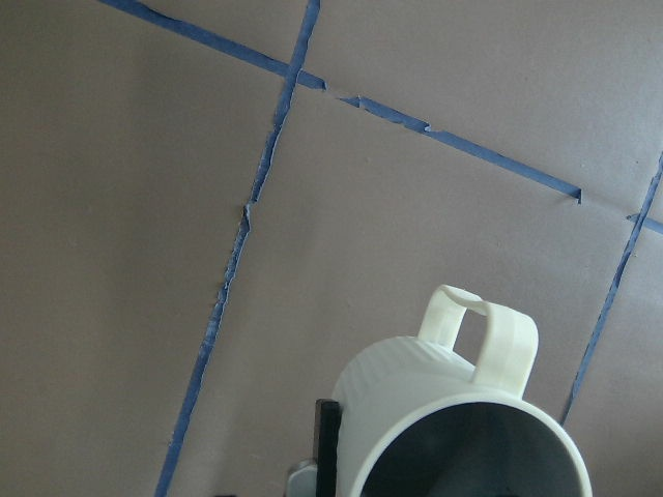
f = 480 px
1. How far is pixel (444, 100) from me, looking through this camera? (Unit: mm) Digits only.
410
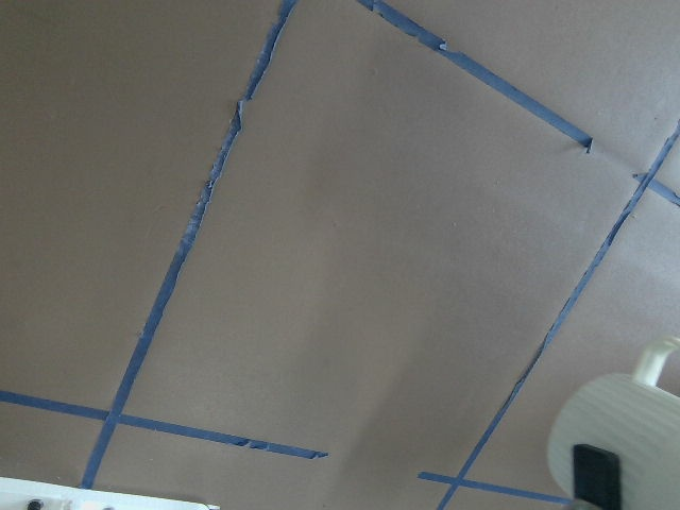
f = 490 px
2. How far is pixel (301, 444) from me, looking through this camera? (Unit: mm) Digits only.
496
